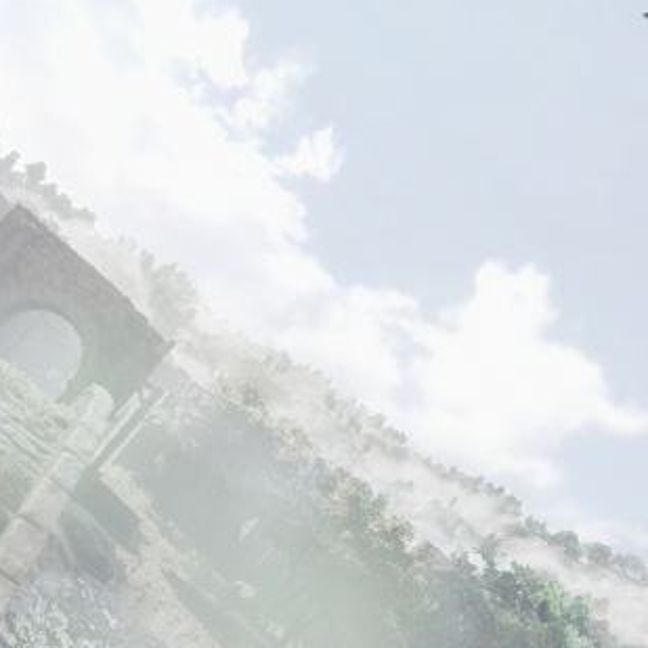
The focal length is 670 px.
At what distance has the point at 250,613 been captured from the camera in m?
30.4

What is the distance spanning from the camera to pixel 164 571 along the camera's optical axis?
24.0 m

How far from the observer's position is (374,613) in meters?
28.4

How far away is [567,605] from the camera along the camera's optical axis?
35.5 metres

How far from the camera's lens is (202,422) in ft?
110

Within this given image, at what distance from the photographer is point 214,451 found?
110ft

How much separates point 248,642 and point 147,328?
13.3 m

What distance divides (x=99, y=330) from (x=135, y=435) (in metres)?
17.5

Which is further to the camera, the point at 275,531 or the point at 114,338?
the point at 275,531

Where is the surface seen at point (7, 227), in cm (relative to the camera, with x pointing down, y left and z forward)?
(-338, 1145, 2334)

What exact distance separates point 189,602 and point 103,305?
11.5 metres

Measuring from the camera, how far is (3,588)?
518 cm

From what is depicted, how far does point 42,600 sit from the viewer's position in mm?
14234

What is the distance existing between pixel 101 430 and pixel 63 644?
31.3 feet

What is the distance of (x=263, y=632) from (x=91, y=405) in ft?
78.5

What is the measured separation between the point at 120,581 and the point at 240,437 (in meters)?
13.6

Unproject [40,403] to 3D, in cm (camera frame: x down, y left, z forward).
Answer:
(123, 432, 962)

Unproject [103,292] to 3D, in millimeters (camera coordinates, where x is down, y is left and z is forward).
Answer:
(-1073, 8262, 24256)

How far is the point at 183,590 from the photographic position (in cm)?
2396
